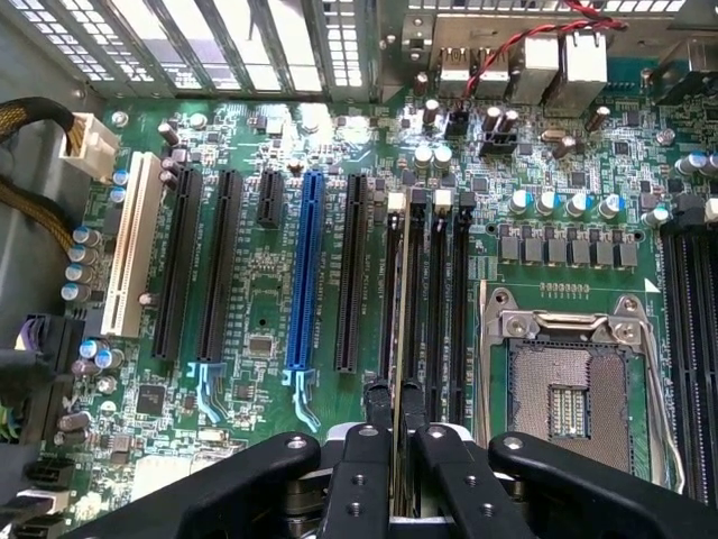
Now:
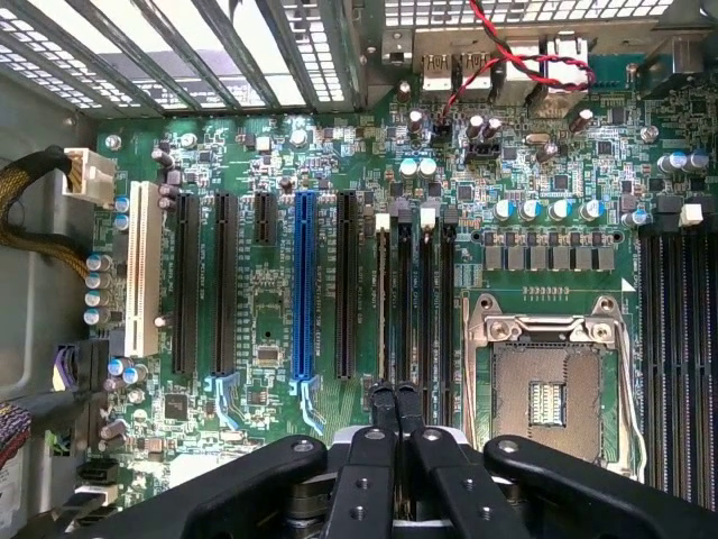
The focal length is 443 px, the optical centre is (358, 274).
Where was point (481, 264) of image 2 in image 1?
[496, 257]
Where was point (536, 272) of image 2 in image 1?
[554, 268]
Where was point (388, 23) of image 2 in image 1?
[411, 5]
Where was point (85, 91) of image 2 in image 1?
[99, 56]
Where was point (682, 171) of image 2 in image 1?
[701, 173]
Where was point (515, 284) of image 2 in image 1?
[532, 279]
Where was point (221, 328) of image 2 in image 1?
[212, 311]
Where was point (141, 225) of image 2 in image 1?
[139, 196]
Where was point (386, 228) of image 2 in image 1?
[398, 209]
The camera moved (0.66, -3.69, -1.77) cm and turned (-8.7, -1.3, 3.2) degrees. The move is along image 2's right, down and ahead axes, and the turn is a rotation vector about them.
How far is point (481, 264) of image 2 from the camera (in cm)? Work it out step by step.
Match in image 1: (496, 257)
Lens distortion: small
Corrected for the turn = (496, 257) rotated by (8.7, 1.3, -3.2) degrees = (507, 180)
Shift in y = 180 - 264 = -84 px
Pixels from centre = 180 - 274 = -94 px
Depth = (focal length · move down - pixels from centre · move ahead) / shift = (443 · (-3.69) - (-94) · (-1.77)) / (-84) = (-1634.67 - 166.38) / (-84) = -1801.05 / (-84) = 21.4 cm
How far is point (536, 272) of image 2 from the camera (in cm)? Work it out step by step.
Match in image 1: (554, 268)
Lens distortion: small
Corrected for the turn = (554, 268) rotated by (8.7, 1.3, -3.2) degrees = (567, 188)
Shift in y = 188 - 272 = -84 px
Pixels from centre = 188 - 274 = -86 px
Depth = (focal length · move down - pixels from centre · move ahead) / shift = (443 · (-3.69) - (-86) · (-1.77)) / (-84) = (-1634.67 - 152.22) / (-84) = -1786.89 / (-84) = 21.3 cm
